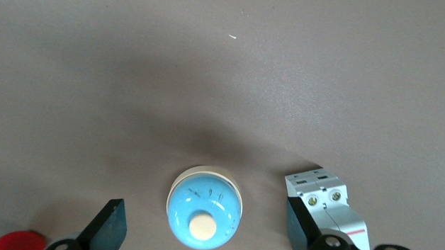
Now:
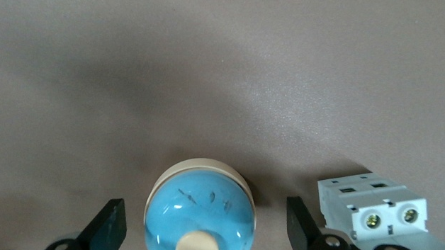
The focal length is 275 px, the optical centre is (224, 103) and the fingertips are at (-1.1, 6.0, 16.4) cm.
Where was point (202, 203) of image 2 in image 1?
[204, 196]
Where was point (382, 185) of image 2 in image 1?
[324, 177]
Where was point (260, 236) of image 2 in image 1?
[245, 216]
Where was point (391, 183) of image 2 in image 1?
[330, 175]
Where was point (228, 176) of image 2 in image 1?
[221, 177]
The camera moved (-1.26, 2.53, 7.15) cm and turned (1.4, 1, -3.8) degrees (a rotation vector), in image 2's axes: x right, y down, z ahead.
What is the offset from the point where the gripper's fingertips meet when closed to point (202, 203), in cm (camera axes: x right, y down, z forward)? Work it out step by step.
In image 1: (204, 196)
Lens distortion: small
Corrected for the turn = (204, 196) rotated by (-1.4, -1, 3.8) degrees = (193, 202)
Parallax in x = 193 - 202 = -9 px, too small to triangulate
Estimated depth ~ 13.1 cm
Right of the camera = (x - centre x) * depth / focal length = (202 - 224) * 13.1 / 275 = -1.0 cm
Down from the camera = (y - centre y) * depth / focal length = (203 - 103) * 13.1 / 275 = 4.8 cm
Offset = (right, down, depth) - fingertips = (-1.0, 4.8, 13.1) - (-1.1, 6.0, 16.4) = (0.1, -1.2, -3.3) cm
Between the fingers? maybe
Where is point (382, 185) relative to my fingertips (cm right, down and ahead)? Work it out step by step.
In image 1: (324, 177)
Lens distortion: small
Corrected for the turn = (324, 177) rotated by (-1.4, -1, 3.8) degrees = (314, 190)
Parallax in x = 314 - 382 = -68 px
Pixels from centre = 314 - 224 = 90 px
Depth = (focal length * move right - pixels from centre * move ahead) / parallax = (275 * (-1.26) - 90 * 7.15) / (-68) = (-346.5 - 643.5) / (-68) = -990 / (-68) = 14.6 cm
Right of the camera ~ 8.5 cm
Down from the camera ~ 4.5 cm
Offset = (right, down, depth) - fingertips = (8.5, 4.5, 14.6) - (-1.1, 6.0, 16.4) = (9.6, -1.5, -1.8) cm
Between the fingers? no
